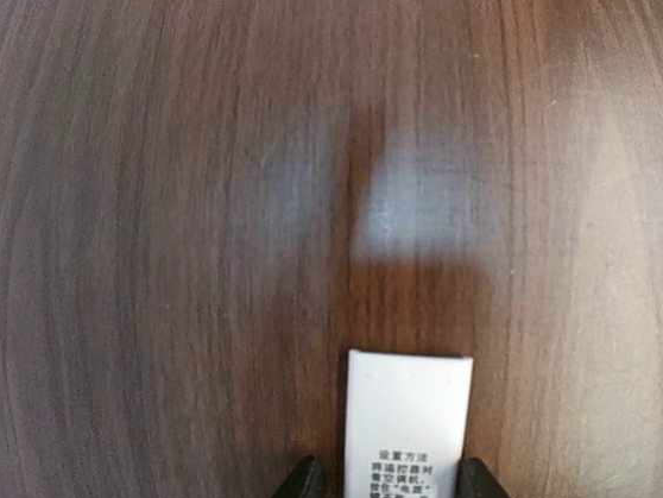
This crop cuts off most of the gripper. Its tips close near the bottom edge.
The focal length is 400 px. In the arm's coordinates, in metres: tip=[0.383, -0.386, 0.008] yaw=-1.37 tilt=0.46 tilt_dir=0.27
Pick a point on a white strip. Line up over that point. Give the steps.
White strip: pixel (408, 399)
Where the gripper would land: (392, 476)
Gap right in the image: about 0.004 m
Gap up in the image: about 0.023 m
Image right, in the arm's axes = (cos(yaw), sin(yaw)) = (cos(-1.37), sin(-1.37)) = (0.199, -0.980)
Image up, in the arm's axes = (-sin(yaw), cos(yaw)) = (0.980, 0.199)
Move = gap right * image right + gap up * image up = 0.004 * (0.199, -0.980) + 0.023 * (0.980, 0.199) = (0.023, 0.001) m
New position = tip + move = (0.383, -0.386) + (0.023, 0.001) = (0.406, -0.385) m
Distance to move = sqrt(0.023^2 + 0.001^2) = 0.023 m
Lined up to begin with (within 0.02 m)? 0.023 >= 0.02, so no
